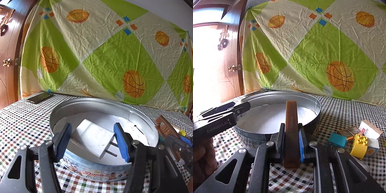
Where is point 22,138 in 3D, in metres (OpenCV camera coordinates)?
(-0.181, 0.102, 0.151)

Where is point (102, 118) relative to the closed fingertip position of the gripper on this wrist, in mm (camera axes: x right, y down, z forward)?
(30, 36, 192)

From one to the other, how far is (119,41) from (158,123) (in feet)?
1.51

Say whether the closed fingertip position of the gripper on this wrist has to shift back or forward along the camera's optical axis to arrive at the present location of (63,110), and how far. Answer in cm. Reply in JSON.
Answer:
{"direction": "forward", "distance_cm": 12.3}

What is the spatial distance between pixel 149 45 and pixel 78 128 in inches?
23.41

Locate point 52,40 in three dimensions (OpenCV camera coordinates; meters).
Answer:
(-0.255, -0.342, 0.418)

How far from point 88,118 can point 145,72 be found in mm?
427

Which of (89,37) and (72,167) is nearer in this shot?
(72,167)

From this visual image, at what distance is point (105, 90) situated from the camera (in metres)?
0.54

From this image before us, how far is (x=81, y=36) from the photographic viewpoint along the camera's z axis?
0.42 metres

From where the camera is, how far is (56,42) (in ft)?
1.41

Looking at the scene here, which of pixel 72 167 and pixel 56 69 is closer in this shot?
pixel 72 167

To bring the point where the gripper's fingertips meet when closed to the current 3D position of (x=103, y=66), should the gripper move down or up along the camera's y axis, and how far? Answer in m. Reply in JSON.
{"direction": "up", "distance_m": 0.206}

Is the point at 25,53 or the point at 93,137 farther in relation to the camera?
the point at 25,53

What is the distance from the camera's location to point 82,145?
94 millimetres

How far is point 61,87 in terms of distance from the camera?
1.646ft

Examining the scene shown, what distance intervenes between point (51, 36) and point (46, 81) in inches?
11.10

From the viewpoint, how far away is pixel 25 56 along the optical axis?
0.41 metres

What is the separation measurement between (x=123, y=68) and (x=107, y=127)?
34.4cm

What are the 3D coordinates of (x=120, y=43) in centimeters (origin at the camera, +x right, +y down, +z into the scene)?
(13.7, -29.4, 43.2)

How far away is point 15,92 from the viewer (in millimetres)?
471

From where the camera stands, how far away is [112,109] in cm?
33.9

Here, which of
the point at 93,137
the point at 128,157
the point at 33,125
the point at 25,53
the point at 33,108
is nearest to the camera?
the point at 128,157

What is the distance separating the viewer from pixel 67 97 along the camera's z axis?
0.50 metres

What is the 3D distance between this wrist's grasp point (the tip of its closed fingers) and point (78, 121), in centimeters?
16.1

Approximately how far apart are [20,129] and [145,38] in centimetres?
72.3

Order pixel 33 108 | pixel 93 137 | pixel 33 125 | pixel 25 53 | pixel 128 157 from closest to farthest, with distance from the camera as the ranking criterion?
pixel 128 157, pixel 93 137, pixel 33 125, pixel 33 108, pixel 25 53
